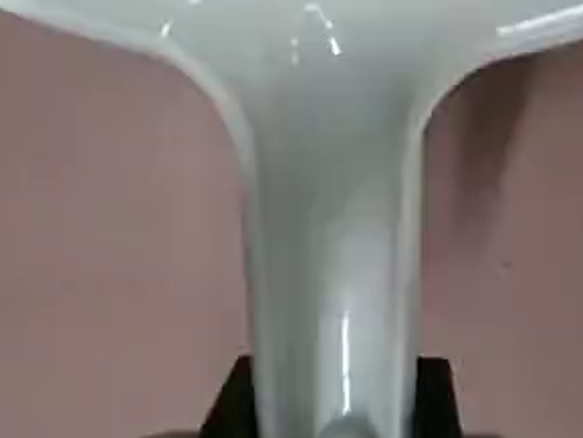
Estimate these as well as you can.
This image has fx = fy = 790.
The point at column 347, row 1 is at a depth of 134 mm.
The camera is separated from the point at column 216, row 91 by 122 mm.
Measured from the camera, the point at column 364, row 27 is 132 mm away.
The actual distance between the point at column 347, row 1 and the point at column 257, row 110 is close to 27 mm.
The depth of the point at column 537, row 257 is 222 mm.
